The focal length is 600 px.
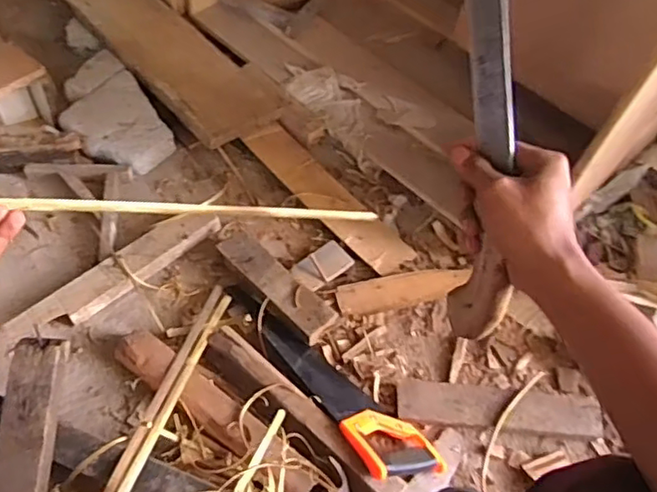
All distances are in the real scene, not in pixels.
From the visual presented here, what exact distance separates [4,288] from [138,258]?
240 mm

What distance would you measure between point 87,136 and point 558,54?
881mm

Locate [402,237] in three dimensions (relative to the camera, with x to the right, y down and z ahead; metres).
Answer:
(0.137, -0.015, 1.156)

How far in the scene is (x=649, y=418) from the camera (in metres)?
0.40

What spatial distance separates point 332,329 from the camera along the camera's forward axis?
1.02 meters

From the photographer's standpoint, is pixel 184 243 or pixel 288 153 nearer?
pixel 184 243

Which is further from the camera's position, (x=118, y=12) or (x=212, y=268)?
(x=118, y=12)

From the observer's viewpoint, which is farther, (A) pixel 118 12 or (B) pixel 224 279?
(A) pixel 118 12

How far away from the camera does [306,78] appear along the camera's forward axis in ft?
4.26

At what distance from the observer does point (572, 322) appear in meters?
0.43

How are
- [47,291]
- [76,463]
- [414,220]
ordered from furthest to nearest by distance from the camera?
[414,220] > [47,291] > [76,463]

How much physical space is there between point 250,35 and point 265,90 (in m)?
0.20

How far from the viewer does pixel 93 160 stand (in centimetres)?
115.4

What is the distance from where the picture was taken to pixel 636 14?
3.166 feet

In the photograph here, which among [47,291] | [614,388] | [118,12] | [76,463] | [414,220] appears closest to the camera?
[614,388]

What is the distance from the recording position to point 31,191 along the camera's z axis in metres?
1.11

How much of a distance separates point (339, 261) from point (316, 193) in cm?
16.5

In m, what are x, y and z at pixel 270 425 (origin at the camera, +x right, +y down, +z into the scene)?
(-0.085, 0.261, 0.852)

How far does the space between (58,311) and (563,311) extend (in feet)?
2.62

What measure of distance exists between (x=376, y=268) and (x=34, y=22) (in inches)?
37.91

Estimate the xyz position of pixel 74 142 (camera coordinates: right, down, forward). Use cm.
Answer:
(-48.3, -19.7, 111.7)

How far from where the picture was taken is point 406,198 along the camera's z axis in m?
1.19

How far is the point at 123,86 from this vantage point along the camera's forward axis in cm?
120.4
